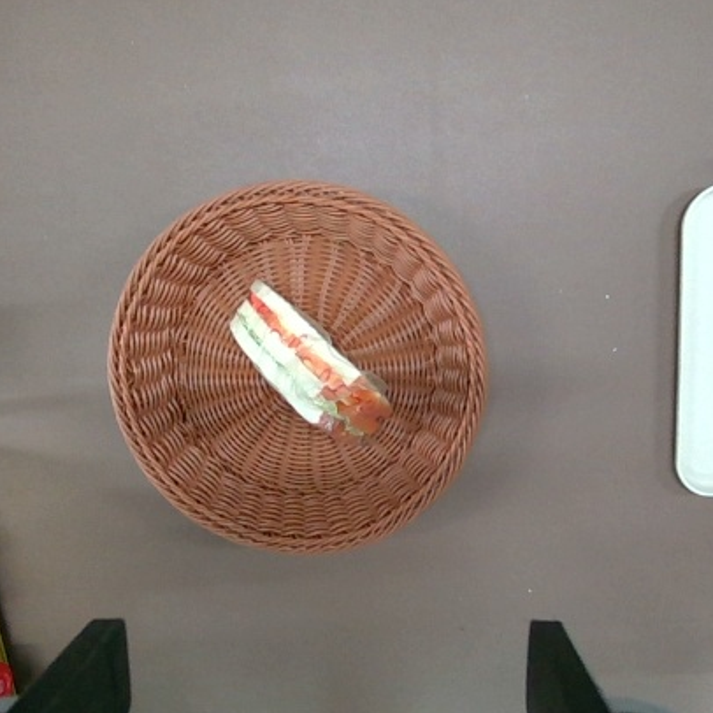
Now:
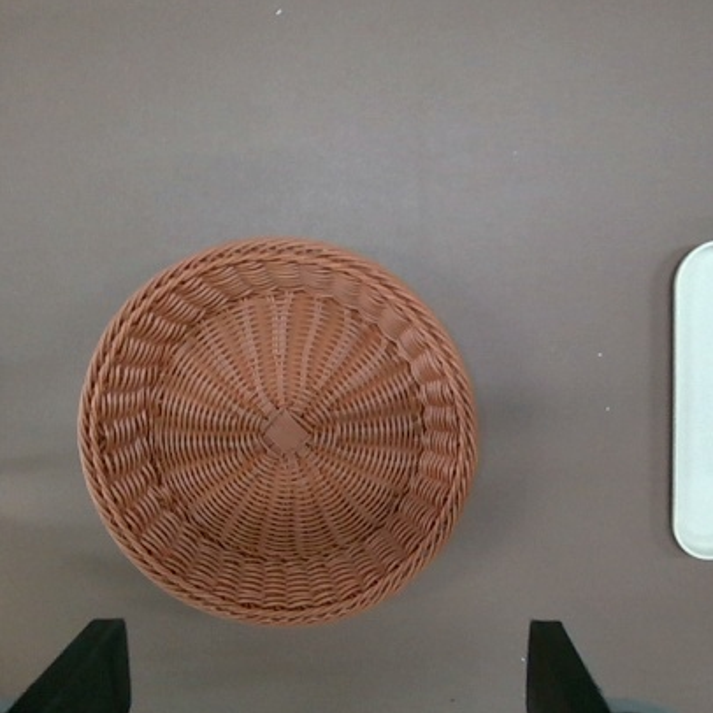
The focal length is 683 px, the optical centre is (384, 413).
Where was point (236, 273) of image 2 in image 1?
[255, 215]
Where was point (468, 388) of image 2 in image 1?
[478, 328]
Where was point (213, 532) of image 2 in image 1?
[235, 466]
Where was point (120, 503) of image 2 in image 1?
[148, 436]
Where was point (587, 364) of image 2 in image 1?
[595, 306]
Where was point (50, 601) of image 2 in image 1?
[83, 531]
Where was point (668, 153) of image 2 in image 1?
[679, 95]
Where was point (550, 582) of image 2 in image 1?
[557, 517]
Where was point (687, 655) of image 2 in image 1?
[688, 589]
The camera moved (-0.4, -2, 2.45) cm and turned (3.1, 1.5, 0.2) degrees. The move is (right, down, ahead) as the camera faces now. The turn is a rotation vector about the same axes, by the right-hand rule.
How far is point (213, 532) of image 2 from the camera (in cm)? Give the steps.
Match in image 1: (235, 466)
Lens distortion: small
Without the rotation = (235, 466) rotated by (-3.1, -1.5, -0.2) degrees = (215, 504)
Parallax in y = 504 - 532 = -28 px
Pixels from centre = 504 - 413 = 91 px
Depth = (focal length * move down - pixels from centre * move ahead) / parallax = (683 * (-2) - 91 * 2.45) / (-28) = (-1366 - 222.95) / (-28) = -1588.95 / (-28) = 56.7 cm
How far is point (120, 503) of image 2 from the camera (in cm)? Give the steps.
Match in image 1: (148, 436)
Lens distortion: small
Without the rotation = (148, 436) rotated by (-3.1, -1.5, -0.2) degrees = (127, 474)
Parallax in y = 474 - 503 = -29 px
Pixels from centre = 474 - 413 = 61 px
Depth = (focal length * move down - pixels from centre * move ahead) / parallax = (683 * (-2) - 61 * 2.45) / (-29) = (-1366 - 149.45) / (-29) = -1515.45 / (-29) = 52.3 cm
